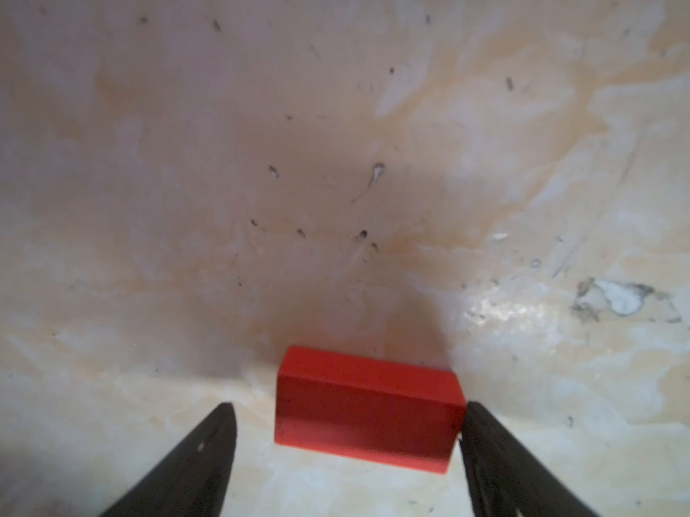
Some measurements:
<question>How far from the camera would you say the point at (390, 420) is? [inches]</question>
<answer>3.7 in</answer>
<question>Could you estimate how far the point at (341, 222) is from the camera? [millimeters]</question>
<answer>91 mm</answer>
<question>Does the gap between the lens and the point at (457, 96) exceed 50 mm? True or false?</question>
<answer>True</answer>
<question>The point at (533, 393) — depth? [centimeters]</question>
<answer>10.3 cm</answer>
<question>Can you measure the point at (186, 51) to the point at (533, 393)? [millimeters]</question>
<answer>150 mm</answer>
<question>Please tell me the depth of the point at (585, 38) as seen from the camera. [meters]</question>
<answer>0.071 m</answer>
